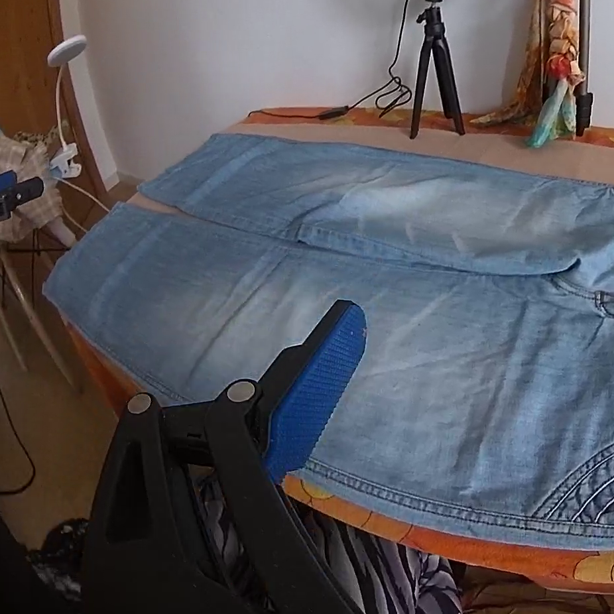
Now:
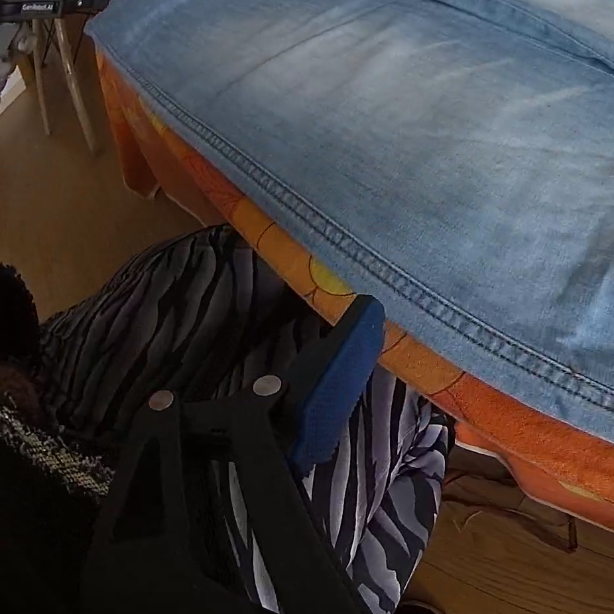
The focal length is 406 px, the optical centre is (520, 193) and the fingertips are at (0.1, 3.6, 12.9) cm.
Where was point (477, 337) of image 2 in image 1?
[411, 504]
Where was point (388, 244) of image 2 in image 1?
[343, 462]
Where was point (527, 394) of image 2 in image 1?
[450, 528]
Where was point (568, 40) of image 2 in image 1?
[421, 260]
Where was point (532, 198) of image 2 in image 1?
[423, 404]
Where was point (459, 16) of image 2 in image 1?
[338, 259]
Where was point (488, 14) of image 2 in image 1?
[359, 251]
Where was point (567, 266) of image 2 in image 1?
[456, 444]
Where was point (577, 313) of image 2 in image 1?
[468, 473]
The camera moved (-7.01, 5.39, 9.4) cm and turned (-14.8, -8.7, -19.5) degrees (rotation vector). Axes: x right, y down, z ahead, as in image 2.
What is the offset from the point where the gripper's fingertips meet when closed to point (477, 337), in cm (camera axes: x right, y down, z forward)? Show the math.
Match in image 1: (411, 504)
Lens distortion: too large to triangulate
Depth by eye ≈ 14.9 cm
Right of the camera ≈ -1.7 cm
Down from the camera ≈ 5.6 cm
From the fingertips = (right, down, depth) - fingertips = (-1.7, 5.6, 14.9) - (0.1, 3.6, 12.9) = (-1.8, 2.0, 2.0) cm
Between the fingers? no
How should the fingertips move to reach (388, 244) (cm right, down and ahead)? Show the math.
Match in image 1: (343, 462)
Lens distortion: too large to triangulate
Depth by eye ≈ 16.9 cm
Right of the camera ≈ -5.7 cm
Down from the camera ≈ 2.2 cm
From the fingertips = (right, down, depth) - fingertips = (-5.7, 2.2, 16.9) - (0.1, 3.6, 12.9) = (-5.8, -1.4, 4.0) cm
Between the fingers? no
